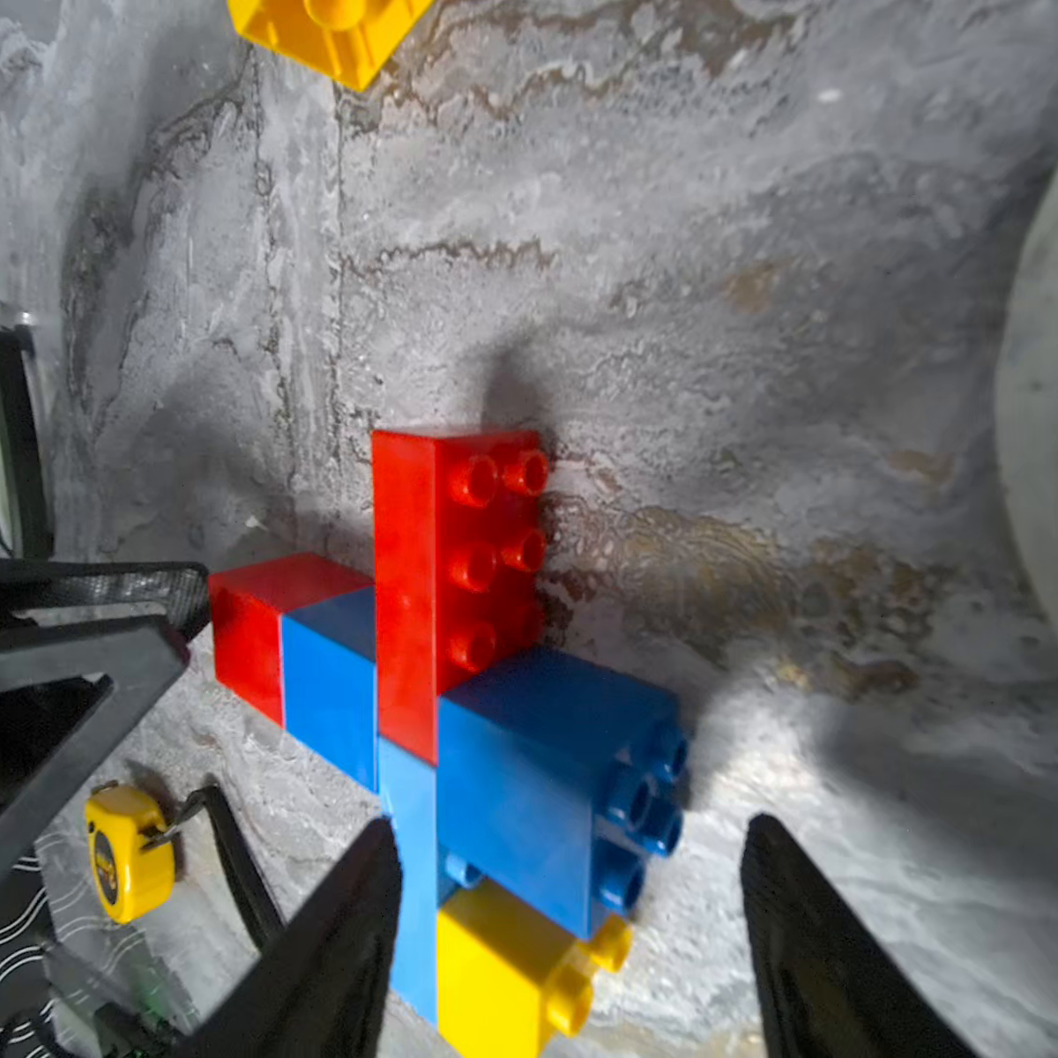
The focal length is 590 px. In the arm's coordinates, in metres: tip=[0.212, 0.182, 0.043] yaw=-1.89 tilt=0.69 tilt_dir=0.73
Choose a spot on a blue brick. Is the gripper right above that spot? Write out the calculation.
Blue brick: pixel (562, 747)
Spot straight below the gripper: (608, 827)
Error right in the picture ≈ -0.009 m
Error up in the picture ≈ 0.011 m
Picture right, in the arm's axes = (cos(yaw), sin(yaw)) = (cos(-1.89), sin(-1.89)) = (-0.314, -0.949)
Picture up, in the arm's axes = (-sin(yaw), cos(yaw)) = (0.949, -0.314)
Move = error right × picture right + error up × picture up = -0.009 × (-0.314, -0.949) + 0.011 × (0.949, -0.314) = (0.013, 0.005) m
New position = tip + move = (0.212, 0.182) + (0.013, 0.005) = (0.225, 0.187) m
Length of the move = √(0.013² + 0.005²) = 0.014 m
Lined up (within 0.02 m)? 0.014 < 0.02, so yes
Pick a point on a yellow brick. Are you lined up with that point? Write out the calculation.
Yellow brick: pixel (516, 967)
Spot straight below the gripper: (608, 827)
Error right in the picture ≈ -0.021 m
Error up in the picture ≈ -0.036 m
Picture right, in the arm's axes = (cos(yaw), sin(yaw)) = (cos(-1.89), sin(-1.89)) = (-0.314, -0.949)
Picture up, in the arm's axes = (-sin(yaw), cos(yaw)) = (0.949, -0.314)
Move = error right × picture right + error up × picture up = -0.021 × (-0.314, -0.949) + (-0.036) × (0.949, -0.314) = (-0.028, 0.031) m
New position = tip + move = (0.212, 0.182) + (-0.028, 0.031) = (0.184, 0.213) m
Length of the move = √((-0.028)² + 0.031²) = 0.042 m
Lined up (within 0.02 m)? 0.042 ≥ 0.02, so no
